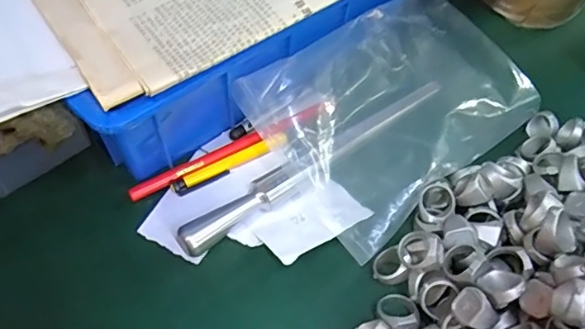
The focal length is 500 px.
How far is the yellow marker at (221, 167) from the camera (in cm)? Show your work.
Edges: (173, 189), (285, 137)
True size across the line of sight ~ 8.8 cm
Size in pixels = sqrt((285 - 173)**2 + (189 - 137)**2) = 123 px
Distance from the camera = focal length * true size / size in pixels = 500 * 8.8 / 123 = 35.8 cm
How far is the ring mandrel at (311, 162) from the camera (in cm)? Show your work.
Edges: (176, 238), (437, 82)
True size across the line of sight ~ 21.2 cm
Size in pixels = sqrt((437 - 176)**2 + (238 - 82)**2) = 304 px
Distance from the camera = focal length * true size / size in pixels = 500 * 21.2 / 304 = 34.9 cm
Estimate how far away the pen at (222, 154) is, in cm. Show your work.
Edges: (129, 197), (318, 114)
True size across the line of sight ~ 14.9 cm
Size in pixels = sqrt((318 - 129)**2 + (197 - 114)**2) = 206 px
Distance from the camera = focal length * true size / size in pixels = 500 * 14.9 / 206 = 36.2 cm
